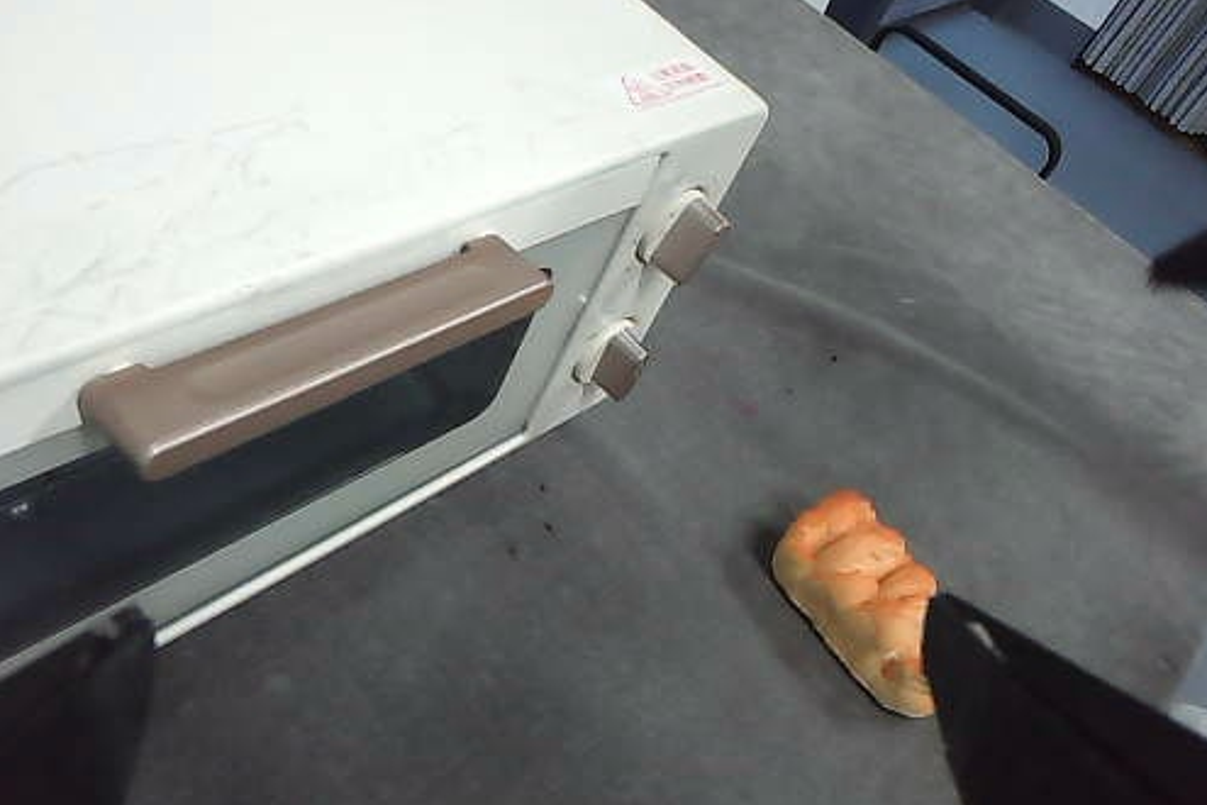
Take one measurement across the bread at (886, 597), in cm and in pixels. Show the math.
Real size ≈ 5.9 cm
Edge pixels: (827, 646), (926, 566)
Apparent size = √((926 - 827)² + (646 - 566)²) = 127 px
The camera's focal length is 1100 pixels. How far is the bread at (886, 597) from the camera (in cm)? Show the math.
Depth = focal length × real size / apparent size = 1100 × 5.9 / 127 = 51.1 cm
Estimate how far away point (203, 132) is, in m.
0.308
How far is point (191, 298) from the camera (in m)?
0.267
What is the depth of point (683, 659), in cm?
49.3
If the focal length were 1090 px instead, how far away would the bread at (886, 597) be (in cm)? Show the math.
Depth = focal length × real size / apparent size = 1090 × 5.9 / 127 = 50.6 cm
